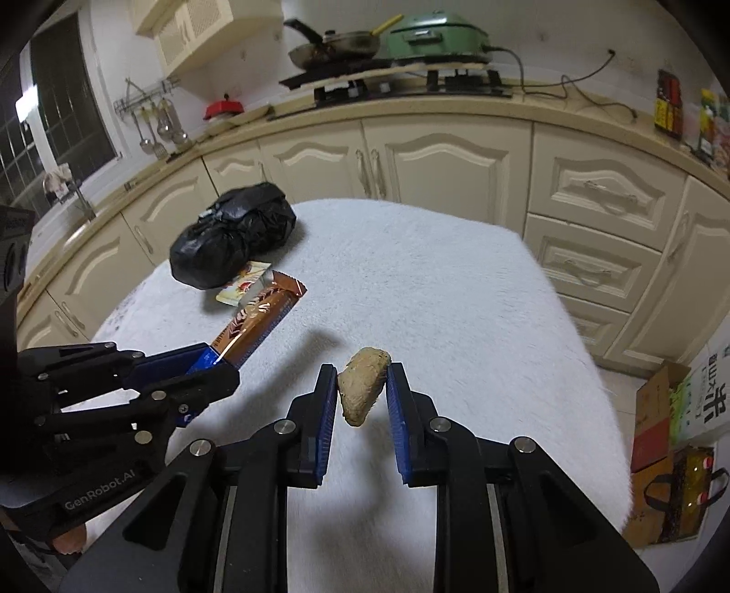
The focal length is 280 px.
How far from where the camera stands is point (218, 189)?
42.99 inches

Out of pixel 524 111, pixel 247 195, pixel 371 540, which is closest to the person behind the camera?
pixel 371 540

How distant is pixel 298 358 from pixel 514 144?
1.948ft

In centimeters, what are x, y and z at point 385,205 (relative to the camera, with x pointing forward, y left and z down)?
(31.0, -3.0, -10.9)

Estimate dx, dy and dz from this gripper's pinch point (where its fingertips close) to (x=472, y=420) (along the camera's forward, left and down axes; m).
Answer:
(0.000, -0.059, 0.027)

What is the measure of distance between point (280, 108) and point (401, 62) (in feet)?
3.192

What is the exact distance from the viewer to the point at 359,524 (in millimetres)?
104

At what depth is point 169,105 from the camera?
111.4 cm

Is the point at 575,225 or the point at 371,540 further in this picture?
the point at 575,225

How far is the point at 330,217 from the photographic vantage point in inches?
12.42

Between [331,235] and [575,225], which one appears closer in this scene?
[331,235]

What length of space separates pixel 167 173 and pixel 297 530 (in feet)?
4.264

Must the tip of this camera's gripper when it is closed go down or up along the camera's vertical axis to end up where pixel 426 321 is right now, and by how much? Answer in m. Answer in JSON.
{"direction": "up", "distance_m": 0.022}

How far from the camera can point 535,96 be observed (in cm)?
47.8

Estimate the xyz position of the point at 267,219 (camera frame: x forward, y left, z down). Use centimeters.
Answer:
(25.5, 8.9, -7.9)

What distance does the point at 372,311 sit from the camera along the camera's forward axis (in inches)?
7.88

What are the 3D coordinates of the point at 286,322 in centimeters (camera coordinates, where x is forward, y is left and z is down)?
(21.0, 5.5, 1.7)

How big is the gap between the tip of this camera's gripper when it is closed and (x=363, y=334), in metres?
0.060

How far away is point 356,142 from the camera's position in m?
0.651

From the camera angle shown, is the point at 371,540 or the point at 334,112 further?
the point at 334,112

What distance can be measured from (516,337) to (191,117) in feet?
6.725

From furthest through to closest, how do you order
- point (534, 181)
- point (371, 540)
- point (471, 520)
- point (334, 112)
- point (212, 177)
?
1. point (212, 177)
2. point (334, 112)
3. point (534, 181)
4. point (371, 540)
5. point (471, 520)

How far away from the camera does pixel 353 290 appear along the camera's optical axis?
221 millimetres

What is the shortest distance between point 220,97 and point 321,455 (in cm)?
214.1

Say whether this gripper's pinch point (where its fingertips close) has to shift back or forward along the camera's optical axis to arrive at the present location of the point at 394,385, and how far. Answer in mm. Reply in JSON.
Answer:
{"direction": "back", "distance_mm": 28}

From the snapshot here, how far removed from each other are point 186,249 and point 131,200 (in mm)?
1027

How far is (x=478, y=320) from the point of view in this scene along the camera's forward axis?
17.2 centimetres
